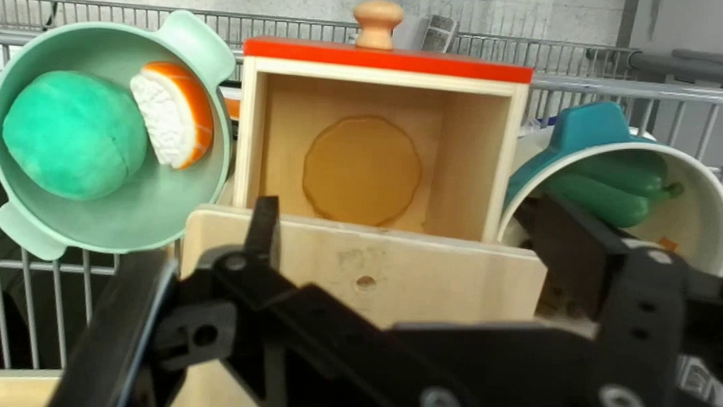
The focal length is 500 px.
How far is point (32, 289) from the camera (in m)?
0.329
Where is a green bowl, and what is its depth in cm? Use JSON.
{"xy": [112, 216], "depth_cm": 28.1}
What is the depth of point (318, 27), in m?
0.900
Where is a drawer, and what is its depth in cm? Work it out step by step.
Location: (387, 59)
Edges: (242, 93), (517, 135)
Size in pixels = sqrt((517 - 242)^2 + (135 - 93)^2) = 278 px
Real size: about 11.0 cm
Depth = focal length * real size / size in pixels = 500 * 11.0 / 278 = 19.8 cm
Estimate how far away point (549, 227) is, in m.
0.156
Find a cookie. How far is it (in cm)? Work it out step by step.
Location: (361, 170)
Edges: (303, 160), (421, 177)
Size in pixels = sqrt((421 - 303)^2 + (177 - 160)^2) = 119 px
Real size: about 6.7 cm
Depth = focal length * real size / size in pixels = 500 * 6.7 / 119 = 28.2 cm
